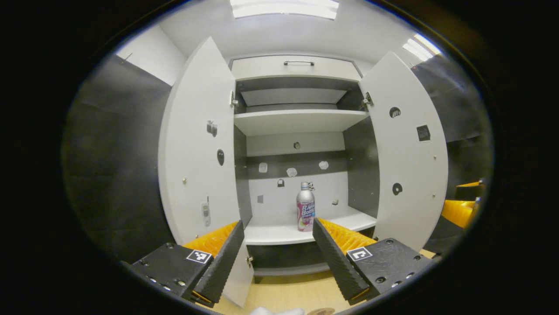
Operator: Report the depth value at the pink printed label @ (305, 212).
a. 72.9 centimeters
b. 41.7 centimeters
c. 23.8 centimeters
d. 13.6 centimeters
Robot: b
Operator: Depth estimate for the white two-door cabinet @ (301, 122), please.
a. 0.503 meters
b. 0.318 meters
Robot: a
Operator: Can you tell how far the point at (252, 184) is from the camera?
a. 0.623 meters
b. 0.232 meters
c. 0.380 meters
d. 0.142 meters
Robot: a
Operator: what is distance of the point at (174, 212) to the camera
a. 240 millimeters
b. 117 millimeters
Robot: b
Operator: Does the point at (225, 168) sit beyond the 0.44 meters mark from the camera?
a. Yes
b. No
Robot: b
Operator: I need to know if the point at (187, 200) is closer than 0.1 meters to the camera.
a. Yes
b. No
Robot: b
